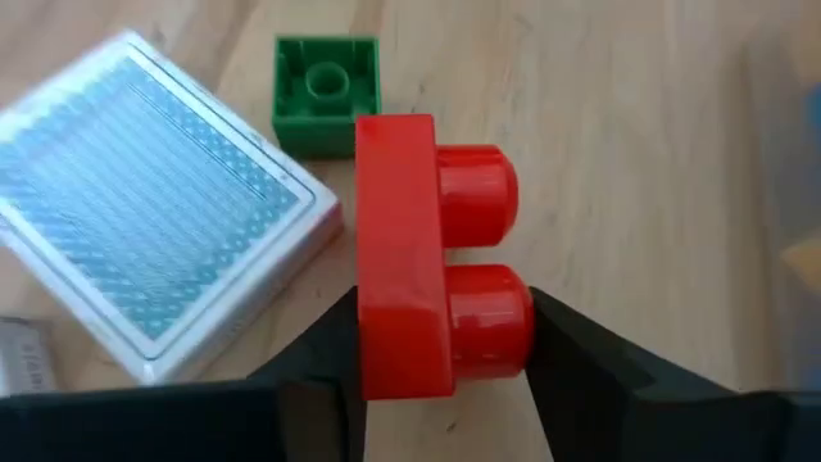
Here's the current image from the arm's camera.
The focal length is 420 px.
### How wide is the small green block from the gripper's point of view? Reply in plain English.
Edge to edge, the small green block spans 1.2 inches.

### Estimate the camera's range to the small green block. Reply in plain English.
Seen from the camera, the small green block lies at a depth of 5.0 inches.

